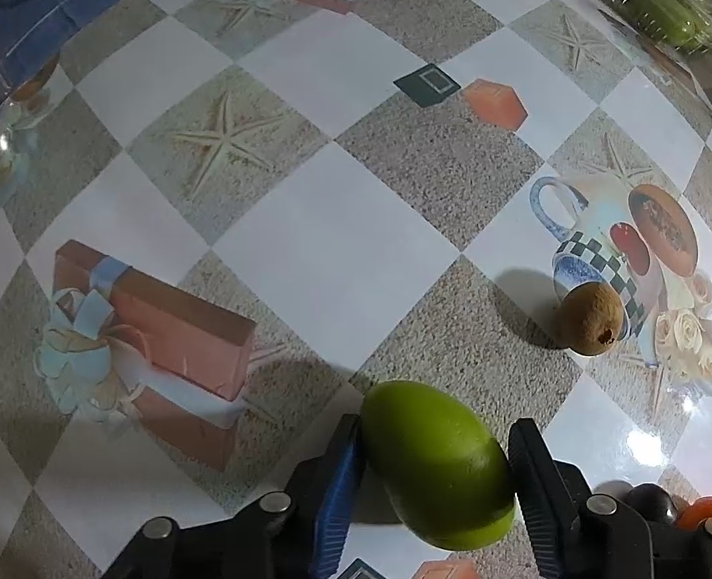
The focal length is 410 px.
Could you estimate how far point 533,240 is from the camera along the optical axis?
0.15 m

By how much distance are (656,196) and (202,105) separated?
0.21 metres

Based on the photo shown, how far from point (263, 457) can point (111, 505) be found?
0.06 metres

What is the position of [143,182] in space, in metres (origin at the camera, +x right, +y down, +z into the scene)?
(-0.085, -0.042, 0.141)

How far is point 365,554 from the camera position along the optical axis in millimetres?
114

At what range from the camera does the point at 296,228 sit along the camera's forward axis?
141mm

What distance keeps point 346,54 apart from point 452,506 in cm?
17.8

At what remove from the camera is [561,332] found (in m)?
0.13

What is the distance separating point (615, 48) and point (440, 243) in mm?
189

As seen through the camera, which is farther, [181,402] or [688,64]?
[688,64]

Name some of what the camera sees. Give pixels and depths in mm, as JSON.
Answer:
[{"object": "green mango", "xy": [436, 466], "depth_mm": 93}, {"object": "counter", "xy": [294, 222], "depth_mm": 141}]

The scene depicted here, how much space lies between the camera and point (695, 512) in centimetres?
10.5

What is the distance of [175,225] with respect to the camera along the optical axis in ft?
0.45

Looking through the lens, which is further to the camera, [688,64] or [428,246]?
[688,64]

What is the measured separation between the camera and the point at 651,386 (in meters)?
0.14

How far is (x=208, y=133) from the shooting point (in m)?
0.15

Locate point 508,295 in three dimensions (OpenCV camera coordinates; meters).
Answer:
(0.055, 0.002, 0.141)
